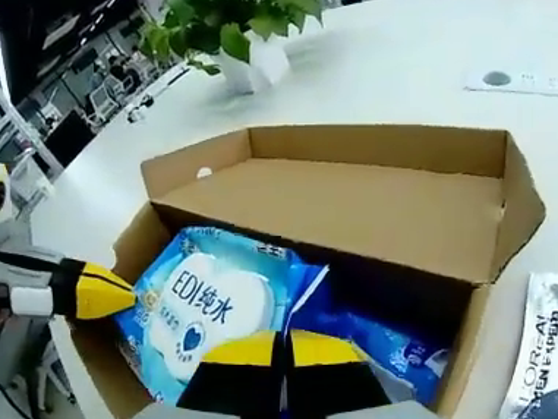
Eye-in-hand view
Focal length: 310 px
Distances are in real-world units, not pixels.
What's the distance between the point at [109, 172] and the point at [65, 123]?

207 cm.

Compute the norm of the vector from the point at [164, 95] to the point at [372, 43].

83 cm.

Checking: how far is the point at [334, 150] from the point at [400, 220]?

15 cm.

Camera-to-point at [65, 123] range?

217 cm.

The point at [164, 95]: less than 150 cm from camera? Write 1 for yes and 0 for no.

1

